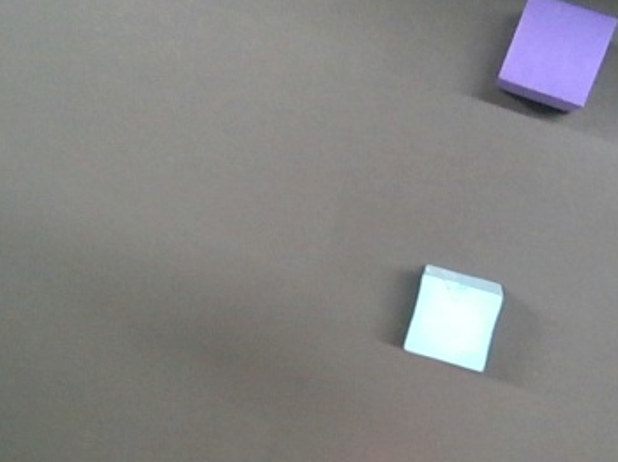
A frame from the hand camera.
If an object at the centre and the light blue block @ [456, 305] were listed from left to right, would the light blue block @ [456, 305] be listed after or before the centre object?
After.

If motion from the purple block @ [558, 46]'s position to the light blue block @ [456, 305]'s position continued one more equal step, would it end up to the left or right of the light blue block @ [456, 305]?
Left.

